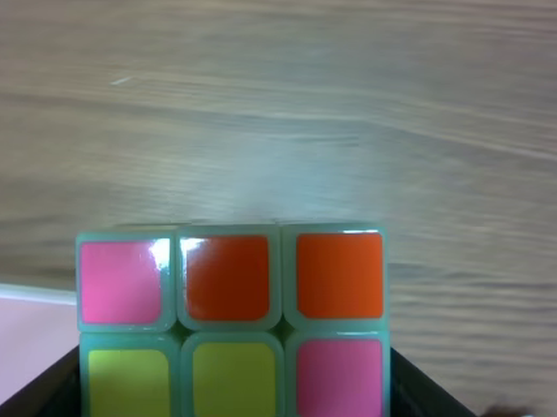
Prompt: If I drew a straight line from the point at (61, 89) to the puzzle cube located at (232, 331), how long would it be?
Response: 306 millimetres

Prompt: For this image, determine the depth of the puzzle cube located at (232, 331).
Response: 74 millimetres

Prompt: is the point at (221, 123) further away than 100 millimetres from cam
Return a boolean.
Response: true

Prompt: Please report the distance between the lens and the point at (45, 308).
Response: 293 millimetres

